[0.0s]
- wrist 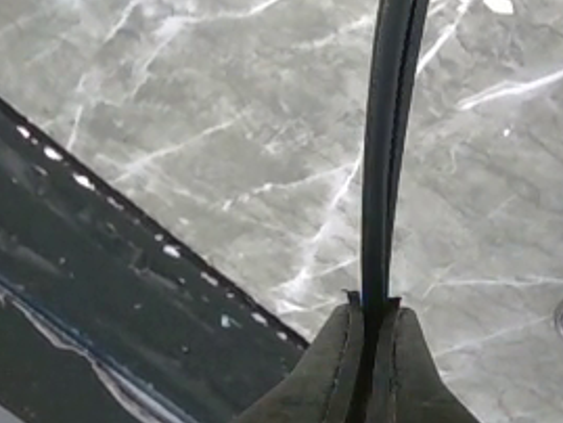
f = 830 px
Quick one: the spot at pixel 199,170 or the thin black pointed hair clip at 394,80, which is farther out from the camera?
the spot at pixel 199,170

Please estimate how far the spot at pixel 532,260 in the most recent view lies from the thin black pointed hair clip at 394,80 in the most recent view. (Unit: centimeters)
14.8 centimetres

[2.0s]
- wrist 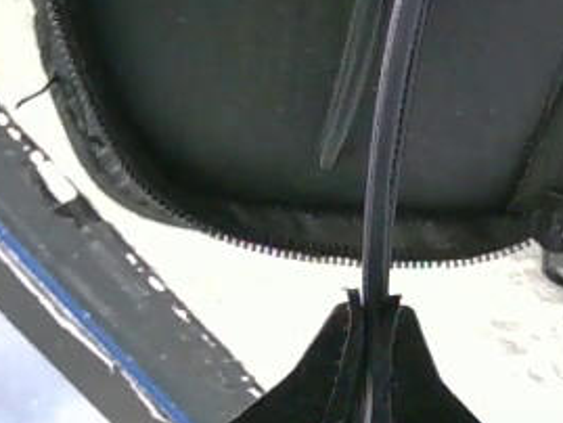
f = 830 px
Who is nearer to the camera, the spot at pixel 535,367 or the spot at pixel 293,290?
the spot at pixel 535,367

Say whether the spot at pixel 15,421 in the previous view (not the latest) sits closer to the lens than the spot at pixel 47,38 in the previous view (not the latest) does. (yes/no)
no

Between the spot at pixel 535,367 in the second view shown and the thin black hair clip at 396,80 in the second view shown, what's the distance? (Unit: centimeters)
11.0 centimetres

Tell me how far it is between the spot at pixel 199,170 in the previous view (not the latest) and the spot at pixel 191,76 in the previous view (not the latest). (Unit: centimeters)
3.2 centimetres

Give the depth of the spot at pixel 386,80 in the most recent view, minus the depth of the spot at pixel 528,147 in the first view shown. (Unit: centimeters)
-11.8 centimetres

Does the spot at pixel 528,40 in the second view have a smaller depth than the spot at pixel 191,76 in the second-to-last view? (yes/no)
yes

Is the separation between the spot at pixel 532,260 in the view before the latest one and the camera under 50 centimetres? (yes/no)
yes

